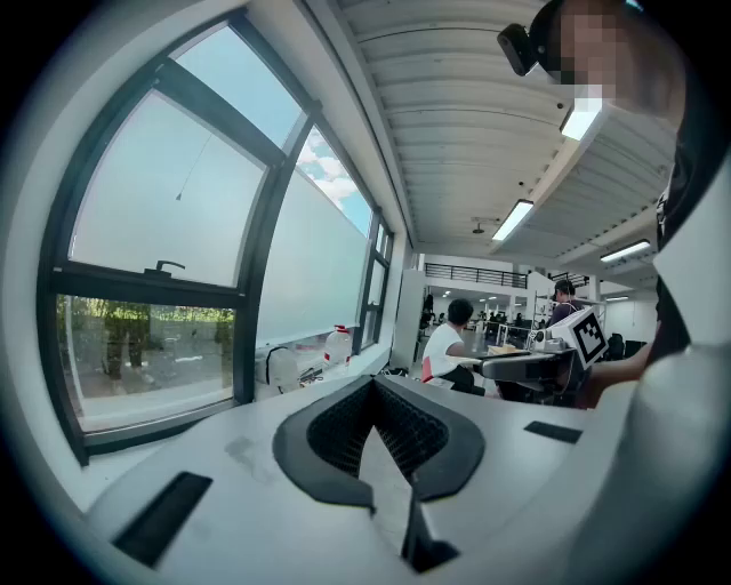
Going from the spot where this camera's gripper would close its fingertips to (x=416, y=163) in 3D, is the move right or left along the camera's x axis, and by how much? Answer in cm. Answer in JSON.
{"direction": "right", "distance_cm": 57.2}

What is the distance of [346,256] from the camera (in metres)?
1.901

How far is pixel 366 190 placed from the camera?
2021mm

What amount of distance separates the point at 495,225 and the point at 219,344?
12.877 ft

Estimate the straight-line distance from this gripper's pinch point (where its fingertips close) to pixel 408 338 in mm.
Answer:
3080

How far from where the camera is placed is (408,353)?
2972mm

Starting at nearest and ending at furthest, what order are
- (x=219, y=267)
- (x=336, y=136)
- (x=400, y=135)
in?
(x=219, y=267), (x=336, y=136), (x=400, y=135)

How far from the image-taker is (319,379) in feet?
4.378

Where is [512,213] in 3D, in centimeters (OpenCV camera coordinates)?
(179.8, -99.9, 168.9)

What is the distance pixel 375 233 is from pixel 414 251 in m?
2.039

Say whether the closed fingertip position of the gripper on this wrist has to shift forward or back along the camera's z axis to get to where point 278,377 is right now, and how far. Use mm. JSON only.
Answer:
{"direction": "forward", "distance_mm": 765}

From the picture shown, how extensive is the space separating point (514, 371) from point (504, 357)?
0.023 metres

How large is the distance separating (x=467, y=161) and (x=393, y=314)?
2619 mm

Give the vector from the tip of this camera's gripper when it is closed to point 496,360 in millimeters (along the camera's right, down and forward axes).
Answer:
(149, 31, 68)

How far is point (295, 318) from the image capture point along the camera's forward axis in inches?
50.37

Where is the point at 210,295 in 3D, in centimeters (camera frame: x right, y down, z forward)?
(-72.9, 1.4, 62.9)

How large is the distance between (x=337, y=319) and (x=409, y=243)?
8.297 feet

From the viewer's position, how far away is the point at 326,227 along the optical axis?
1.484 m

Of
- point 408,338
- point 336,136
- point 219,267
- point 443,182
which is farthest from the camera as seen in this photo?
point 408,338

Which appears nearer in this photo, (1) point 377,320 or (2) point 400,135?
(2) point 400,135

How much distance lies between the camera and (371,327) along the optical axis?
3.068 m

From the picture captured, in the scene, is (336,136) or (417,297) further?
(417,297)

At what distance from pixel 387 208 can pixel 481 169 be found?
138.3 centimetres

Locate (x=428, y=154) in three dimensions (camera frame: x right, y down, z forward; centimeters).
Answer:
(68.0, -157.4, 160.6)

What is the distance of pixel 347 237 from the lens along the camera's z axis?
1.859 meters

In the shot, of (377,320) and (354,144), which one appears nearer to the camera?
(354,144)

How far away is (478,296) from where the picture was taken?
422.0 cm
